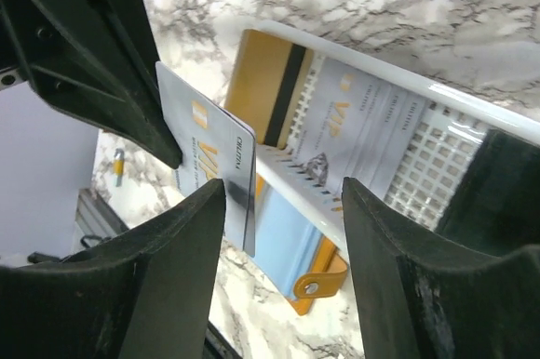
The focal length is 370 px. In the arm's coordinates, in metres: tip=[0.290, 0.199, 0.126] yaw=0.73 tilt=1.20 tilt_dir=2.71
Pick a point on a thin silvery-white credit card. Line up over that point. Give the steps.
Thin silvery-white credit card: pixel (217, 144)
Where the gripper would land: (282, 186)
Error right in the image ≈ -0.009 m
Error up in the image ≈ 0.016 m
Image right, in the arm's axes = (cos(yaw), sin(yaw)) = (cos(0.73), sin(0.73)) = (0.745, 0.667)
Image up, in the arm's axes = (-sin(yaw), cos(yaw)) = (-0.667, 0.745)
Move = error right × image right + error up × image up = -0.009 × (0.745, 0.667) + 0.016 × (-0.667, 0.745) = (-0.017, 0.006) m
Target = tip + move = (0.290, 0.199) + (-0.017, 0.006) = (0.273, 0.205) m
Length of the move = √((-0.017)² + 0.006²) = 0.018 m
Lined up already (within 0.02 m)? 0.018 < 0.02, so yes
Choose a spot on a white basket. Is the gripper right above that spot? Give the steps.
White basket: pixel (453, 126)
Where the gripper would land: (282, 186)
Error right in the image ≈ 0.028 m
Error up in the image ≈ 0.034 m
Image right, in the arm's axes = (cos(yaw), sin(yaw)) = (cos(0.73), sin(0.73)) = (0.745, 0.667)
Image up, in the arm's axes = (-sin(yaw), cos(yaw)) = (-0.667, 0.745)
Move = error right × image right + error up × image up = 0.028 × (0.745, 0.667) + 0.034 × (-0.667, 0.745) = (-0.002, 0.044) m
Target = tip + move = (0.290, 0.199) + (-0.002, 0.044) = (0.288, 0.243) m
Length of the move = √((-0.002)² + 0.044²) = 0.044 m
Lined up (within 0.02 m)? 0.044 ≥ 0.02, so no
